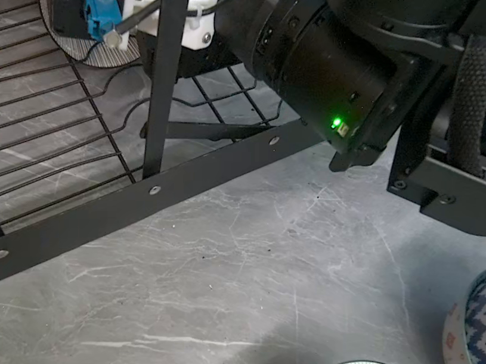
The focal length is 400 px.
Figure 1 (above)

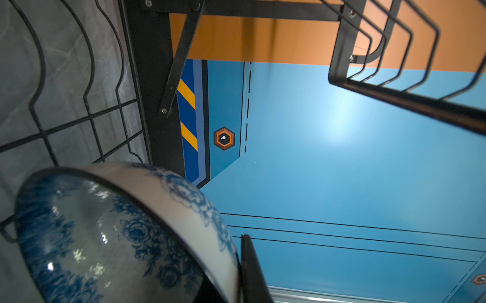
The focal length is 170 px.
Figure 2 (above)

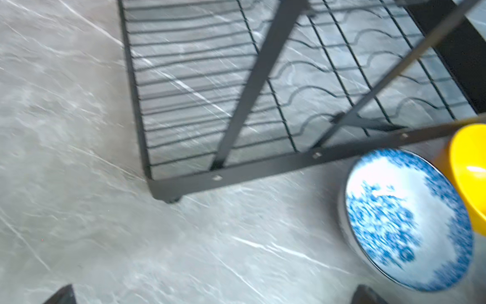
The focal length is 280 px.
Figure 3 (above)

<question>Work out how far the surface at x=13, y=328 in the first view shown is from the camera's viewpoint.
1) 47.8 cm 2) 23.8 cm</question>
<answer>2</answer>
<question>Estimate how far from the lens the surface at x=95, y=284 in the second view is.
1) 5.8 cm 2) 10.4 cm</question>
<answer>2</answer>
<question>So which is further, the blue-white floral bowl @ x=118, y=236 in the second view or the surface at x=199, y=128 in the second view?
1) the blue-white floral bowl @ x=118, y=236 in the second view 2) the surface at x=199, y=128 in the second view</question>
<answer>2</answer>
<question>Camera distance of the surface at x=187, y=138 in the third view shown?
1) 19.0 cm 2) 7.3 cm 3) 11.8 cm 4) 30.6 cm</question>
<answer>4</answer>
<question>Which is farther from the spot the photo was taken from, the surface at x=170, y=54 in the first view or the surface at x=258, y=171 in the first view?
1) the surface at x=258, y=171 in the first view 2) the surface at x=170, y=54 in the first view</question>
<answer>1</answer>
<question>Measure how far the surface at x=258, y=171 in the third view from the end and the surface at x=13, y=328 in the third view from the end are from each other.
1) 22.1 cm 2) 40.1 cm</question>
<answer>1</answer>
